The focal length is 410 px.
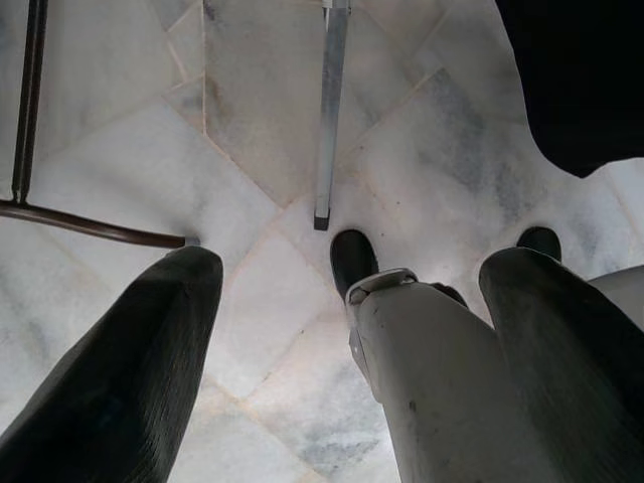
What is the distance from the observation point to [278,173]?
0.620m

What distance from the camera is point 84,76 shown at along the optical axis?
2.003ft

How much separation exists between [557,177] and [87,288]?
0.751 meters

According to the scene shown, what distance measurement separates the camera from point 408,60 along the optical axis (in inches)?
24.10

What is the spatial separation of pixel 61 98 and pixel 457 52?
60.3 centimetres

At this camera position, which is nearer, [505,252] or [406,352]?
[505,252]

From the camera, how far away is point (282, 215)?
24.60 inches

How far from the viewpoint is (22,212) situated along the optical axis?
0.490 meters

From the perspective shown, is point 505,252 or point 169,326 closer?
point 169,326

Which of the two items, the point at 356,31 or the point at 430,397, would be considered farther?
the point at 356,31

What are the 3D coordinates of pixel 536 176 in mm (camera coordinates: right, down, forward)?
(328, -99, 625)

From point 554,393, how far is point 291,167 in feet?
1.873

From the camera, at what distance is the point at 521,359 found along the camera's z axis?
86mm

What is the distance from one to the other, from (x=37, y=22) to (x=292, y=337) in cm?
54.7

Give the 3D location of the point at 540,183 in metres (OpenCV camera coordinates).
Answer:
(0.335, -0.088, 0.626)

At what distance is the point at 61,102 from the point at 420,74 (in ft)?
1.788

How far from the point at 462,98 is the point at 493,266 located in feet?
1.931

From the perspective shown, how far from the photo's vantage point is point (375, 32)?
609mm

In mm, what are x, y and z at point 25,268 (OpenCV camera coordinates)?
(-464, 43, 627)

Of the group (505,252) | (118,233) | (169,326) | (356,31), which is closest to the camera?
(169,326)

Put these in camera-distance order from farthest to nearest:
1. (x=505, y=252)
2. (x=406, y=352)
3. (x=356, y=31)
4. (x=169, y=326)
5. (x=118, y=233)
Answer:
(x=356, y=31)
(x=118, y=233)
(x=406, y=352)
(x=505, y=252)
(x=169, y=326)

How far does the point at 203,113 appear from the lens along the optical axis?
0.615 metres

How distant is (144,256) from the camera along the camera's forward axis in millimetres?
626
